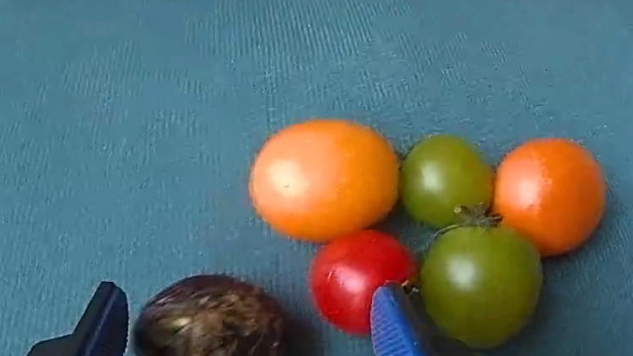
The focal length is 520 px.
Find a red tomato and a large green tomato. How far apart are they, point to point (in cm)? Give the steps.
Red tomato: at (359, 290), depth ~ 12.7 cm
Large green tomato: at (481, 284), depth ~ 11.8 cm
Offset across the image ~ 3.0 cm
Depth offset = 12.7 - 11.8 = 0.9 cm
Distance = sqrt(offset across the image**2 + depth offset**2) = sqrt(3.0**2 + 0.9**2) = 3.1 cm
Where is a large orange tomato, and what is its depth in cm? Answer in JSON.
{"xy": [323, 178], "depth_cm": 14.0}
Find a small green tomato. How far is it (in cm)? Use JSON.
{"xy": [445, 178], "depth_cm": 14.5}
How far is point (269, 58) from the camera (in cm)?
21.4
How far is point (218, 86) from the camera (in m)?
0.20
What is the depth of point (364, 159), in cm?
14.2
